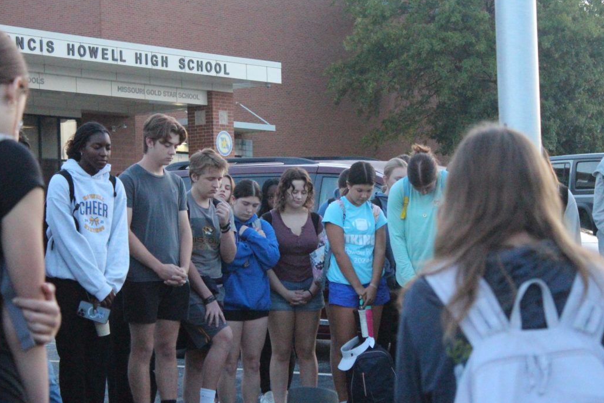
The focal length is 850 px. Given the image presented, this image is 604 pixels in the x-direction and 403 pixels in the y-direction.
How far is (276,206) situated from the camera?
6.85 metres

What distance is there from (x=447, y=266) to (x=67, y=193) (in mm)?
3396

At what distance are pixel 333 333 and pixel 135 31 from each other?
22.5 metres

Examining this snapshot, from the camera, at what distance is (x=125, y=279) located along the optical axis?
5.27 m

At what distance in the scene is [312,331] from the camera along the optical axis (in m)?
6.72

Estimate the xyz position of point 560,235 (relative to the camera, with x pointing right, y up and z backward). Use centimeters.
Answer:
(65, -8, -214)

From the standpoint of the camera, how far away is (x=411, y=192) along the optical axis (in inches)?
258

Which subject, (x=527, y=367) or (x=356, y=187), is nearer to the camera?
(x=527, y=367)

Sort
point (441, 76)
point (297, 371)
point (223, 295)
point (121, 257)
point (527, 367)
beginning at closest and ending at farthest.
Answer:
point (527, 367) < point (121, 257) < point (223, 295) < point (297, 371) < point (441, 76)

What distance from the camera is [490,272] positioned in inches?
80.6

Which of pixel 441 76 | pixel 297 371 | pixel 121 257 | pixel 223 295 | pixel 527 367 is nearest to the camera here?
pixel 527 367

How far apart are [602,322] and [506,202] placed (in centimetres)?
36

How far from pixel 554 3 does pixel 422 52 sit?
4.85m

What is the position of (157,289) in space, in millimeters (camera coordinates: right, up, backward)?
(-937, -568, -5490)

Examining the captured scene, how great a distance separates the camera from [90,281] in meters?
4.91

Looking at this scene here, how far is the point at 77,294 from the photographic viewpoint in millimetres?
4997

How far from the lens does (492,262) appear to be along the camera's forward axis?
2059 mm

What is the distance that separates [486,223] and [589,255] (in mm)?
287

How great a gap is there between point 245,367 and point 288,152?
26218 millimetres

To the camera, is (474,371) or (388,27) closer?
(474,371)

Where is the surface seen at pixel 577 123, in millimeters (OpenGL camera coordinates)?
(9752, 2750, -30239)

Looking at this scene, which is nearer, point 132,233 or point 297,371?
point 132,233

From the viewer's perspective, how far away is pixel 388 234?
7.11 m
